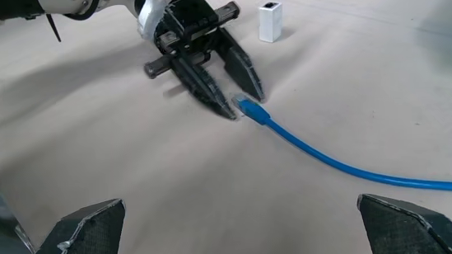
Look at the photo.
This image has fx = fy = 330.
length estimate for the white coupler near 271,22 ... 0.042 meters
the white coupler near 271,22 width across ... 0.023 meters
